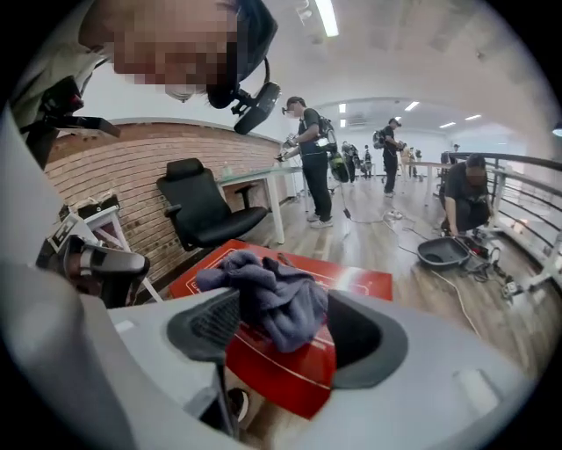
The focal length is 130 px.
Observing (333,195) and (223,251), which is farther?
(333,195)

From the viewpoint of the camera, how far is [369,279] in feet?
0.53

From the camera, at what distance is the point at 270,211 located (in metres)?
2.58

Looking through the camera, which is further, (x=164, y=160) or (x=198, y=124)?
(x=198, y=124)

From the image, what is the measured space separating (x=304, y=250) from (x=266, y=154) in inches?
81.92

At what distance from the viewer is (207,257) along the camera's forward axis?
283 millimetres

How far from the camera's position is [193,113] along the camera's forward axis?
958mm

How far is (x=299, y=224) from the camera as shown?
179.7 cm

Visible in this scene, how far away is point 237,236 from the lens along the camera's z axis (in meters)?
0.72

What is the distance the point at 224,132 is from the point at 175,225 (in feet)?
4.92

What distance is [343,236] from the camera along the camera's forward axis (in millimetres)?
1295

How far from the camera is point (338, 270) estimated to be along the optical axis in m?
0.19

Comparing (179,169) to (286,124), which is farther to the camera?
(286,124)

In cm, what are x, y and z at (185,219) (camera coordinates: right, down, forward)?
(-75.0, -4.2, 90.2)

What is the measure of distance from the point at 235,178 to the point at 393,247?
5.362 ft

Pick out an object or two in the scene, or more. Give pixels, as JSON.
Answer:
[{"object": "brick wall", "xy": [132, 167]}, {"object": "cloth", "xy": [276, 299]}]

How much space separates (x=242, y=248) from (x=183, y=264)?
4.148 feet

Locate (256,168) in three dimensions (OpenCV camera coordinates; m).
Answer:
(-0.433, -0.978, 2.175)
